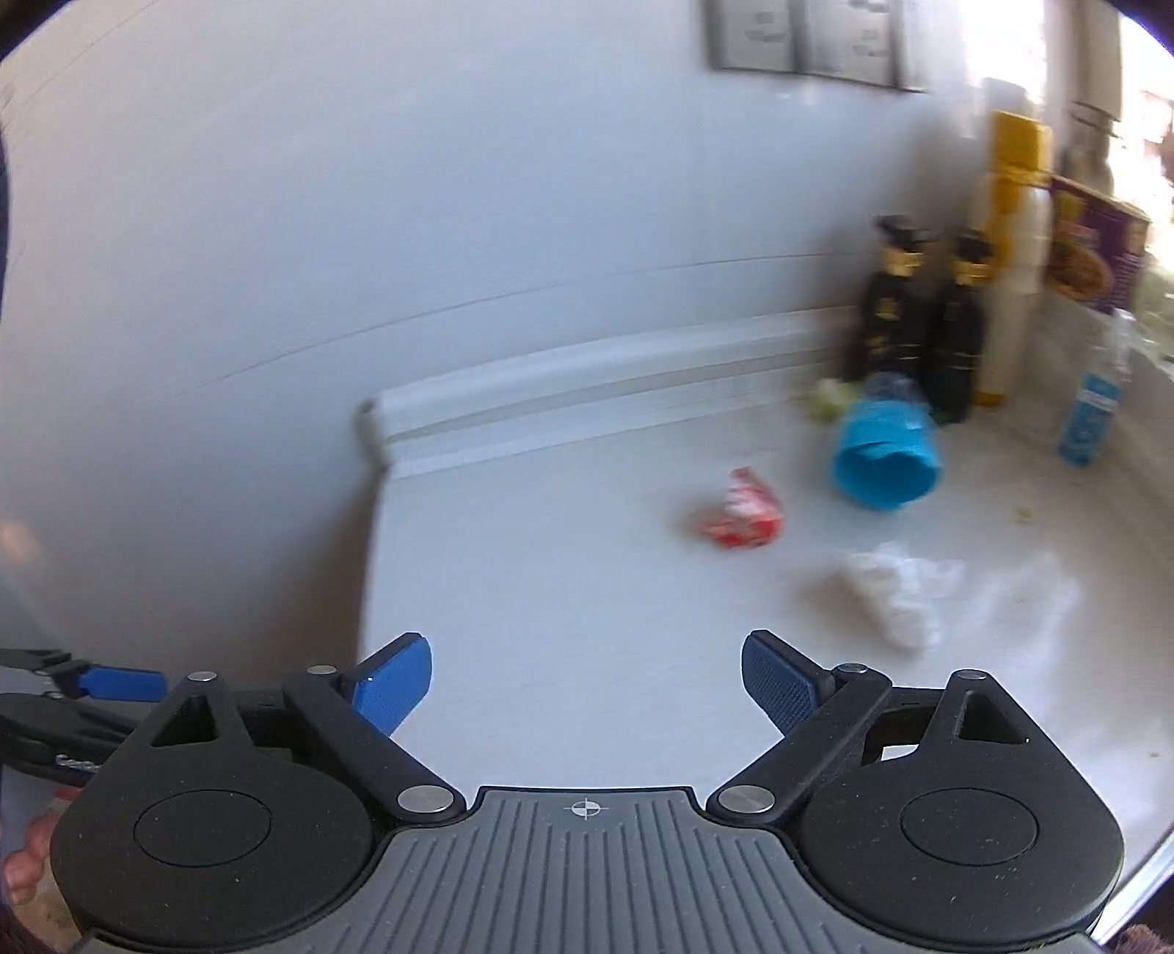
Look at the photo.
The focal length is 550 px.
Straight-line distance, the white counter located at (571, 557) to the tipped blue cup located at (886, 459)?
19.6 cm
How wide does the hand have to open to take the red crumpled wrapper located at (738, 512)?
3.6 cm
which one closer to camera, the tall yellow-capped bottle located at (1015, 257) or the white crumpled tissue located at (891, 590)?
The white crumpled tissue
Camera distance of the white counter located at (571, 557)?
30.7 cm
